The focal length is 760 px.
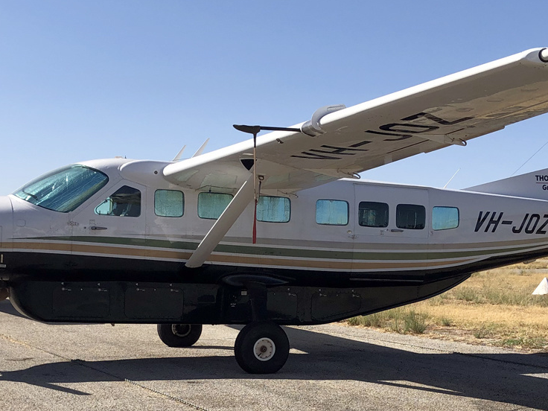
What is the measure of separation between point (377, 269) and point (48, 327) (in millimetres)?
7732

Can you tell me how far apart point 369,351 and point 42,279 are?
5.94 meters

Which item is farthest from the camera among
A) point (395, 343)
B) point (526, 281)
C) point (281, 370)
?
point (526, 281)

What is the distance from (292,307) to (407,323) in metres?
5.92

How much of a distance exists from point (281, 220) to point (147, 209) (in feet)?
6.94

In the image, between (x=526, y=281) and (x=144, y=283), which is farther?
(x=526, y=281)

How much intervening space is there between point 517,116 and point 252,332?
504 centimetres

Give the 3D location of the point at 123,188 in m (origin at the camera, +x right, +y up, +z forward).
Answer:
(-2.24, 0.25, 11.51)

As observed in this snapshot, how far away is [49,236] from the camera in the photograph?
10977 millimetres

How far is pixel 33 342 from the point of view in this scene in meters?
13.8

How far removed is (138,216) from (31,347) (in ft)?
11.7

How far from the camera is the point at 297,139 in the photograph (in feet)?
31.2

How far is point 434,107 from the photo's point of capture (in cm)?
818

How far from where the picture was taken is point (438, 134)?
914 cm

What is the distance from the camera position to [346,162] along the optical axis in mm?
10383

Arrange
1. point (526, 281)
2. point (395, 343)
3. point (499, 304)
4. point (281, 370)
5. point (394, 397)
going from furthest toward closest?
point (526, 281), point (499, 304), point (395, 343), point (281, 370), point (394, 397)

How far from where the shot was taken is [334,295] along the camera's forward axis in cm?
1252

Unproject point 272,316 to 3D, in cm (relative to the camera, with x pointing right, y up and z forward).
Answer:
(-1, -174, 1189)

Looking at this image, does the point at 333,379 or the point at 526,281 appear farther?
the point at 526,281

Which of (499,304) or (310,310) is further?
(499,304)

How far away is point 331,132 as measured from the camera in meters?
9.12

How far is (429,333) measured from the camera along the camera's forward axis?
1661cm

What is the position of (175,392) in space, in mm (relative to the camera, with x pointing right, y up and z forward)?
(-1178, -2236, 9083)
